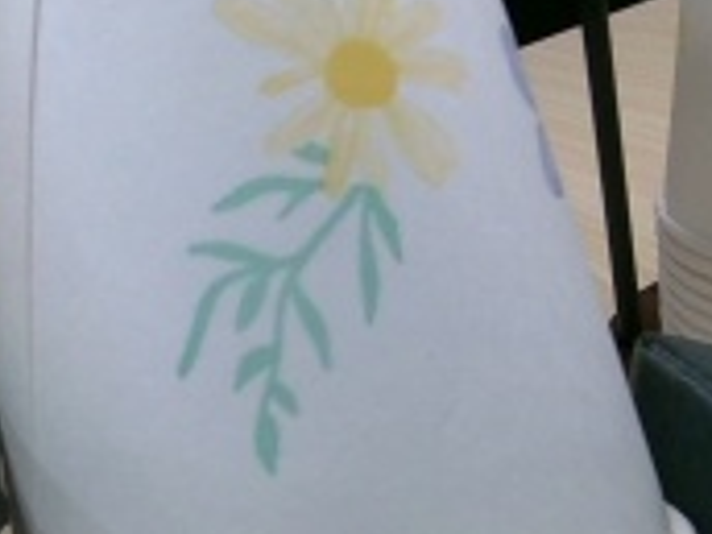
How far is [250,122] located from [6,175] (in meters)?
0.022

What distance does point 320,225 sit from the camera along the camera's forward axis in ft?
0.219

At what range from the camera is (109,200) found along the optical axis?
0.067 metres

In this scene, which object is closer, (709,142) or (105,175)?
(105,175)

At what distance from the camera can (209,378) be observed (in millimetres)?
66

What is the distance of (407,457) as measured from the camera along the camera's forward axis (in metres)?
0.067

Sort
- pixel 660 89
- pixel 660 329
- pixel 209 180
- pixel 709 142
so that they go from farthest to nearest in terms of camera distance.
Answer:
pixel 660 89
pixel 660 329
pixel 709 142
pixel 209 180

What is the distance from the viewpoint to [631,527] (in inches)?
2.96

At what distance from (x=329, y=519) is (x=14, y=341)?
0.030 metres

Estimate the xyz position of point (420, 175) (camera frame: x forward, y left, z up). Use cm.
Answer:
(6.9, -0.5, 0.7)

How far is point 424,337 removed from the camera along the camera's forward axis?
68mm

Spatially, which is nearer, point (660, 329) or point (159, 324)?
point (159, 324)

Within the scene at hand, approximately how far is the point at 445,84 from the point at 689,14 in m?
0.164

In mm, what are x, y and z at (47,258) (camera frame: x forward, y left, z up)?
(69, 24, 1)

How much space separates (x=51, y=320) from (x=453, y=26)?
1.53 inches

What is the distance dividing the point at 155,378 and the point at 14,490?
1.6cm

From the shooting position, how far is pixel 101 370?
0.067 meters

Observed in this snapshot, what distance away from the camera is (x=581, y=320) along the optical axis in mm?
76

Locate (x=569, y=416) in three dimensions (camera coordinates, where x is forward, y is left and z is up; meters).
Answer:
(0.073, -0.016, -0.012)

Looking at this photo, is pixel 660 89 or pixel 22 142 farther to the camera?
pixel 660 89

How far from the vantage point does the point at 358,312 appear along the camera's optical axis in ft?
0.219

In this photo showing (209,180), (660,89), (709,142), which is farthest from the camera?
(660,89)
